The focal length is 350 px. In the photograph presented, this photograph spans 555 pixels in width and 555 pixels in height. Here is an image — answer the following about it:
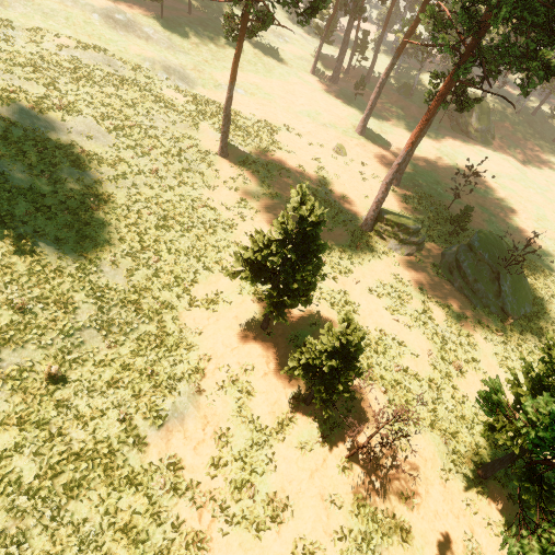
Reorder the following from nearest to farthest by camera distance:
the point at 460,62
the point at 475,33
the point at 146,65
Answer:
the point at 475,33 < the point at 460,62 < the point at 146,65

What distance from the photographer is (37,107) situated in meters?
22.5

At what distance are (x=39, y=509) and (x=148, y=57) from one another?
35804mm

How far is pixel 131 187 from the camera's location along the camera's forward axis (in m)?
23.6

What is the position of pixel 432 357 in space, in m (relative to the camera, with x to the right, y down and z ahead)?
(9.64, 4.84, 21.51)

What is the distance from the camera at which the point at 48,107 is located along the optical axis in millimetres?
23131

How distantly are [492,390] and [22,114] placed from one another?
28.1 meters

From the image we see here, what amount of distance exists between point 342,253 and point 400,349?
28.2 ft

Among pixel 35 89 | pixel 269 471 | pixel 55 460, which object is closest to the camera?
pixel 55 460

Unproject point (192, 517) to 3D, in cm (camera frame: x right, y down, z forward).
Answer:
(-294, 835, 1332)

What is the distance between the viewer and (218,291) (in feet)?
70.0

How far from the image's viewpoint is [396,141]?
4385 cm

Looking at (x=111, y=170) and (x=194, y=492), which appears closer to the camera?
(x=194, y=492)

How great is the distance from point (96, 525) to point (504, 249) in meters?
30.7

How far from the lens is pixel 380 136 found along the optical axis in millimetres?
43064

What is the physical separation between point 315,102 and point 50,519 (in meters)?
44.2

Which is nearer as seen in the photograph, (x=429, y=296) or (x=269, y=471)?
(x=269, y=471)

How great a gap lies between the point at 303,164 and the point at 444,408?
23724mm

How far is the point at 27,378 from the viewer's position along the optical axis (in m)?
14.6

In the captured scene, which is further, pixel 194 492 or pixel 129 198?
pixel 129 198

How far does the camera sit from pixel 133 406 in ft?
49.6

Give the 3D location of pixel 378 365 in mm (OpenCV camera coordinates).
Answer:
(5725, 4838, 19856)

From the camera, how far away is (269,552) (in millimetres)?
13036
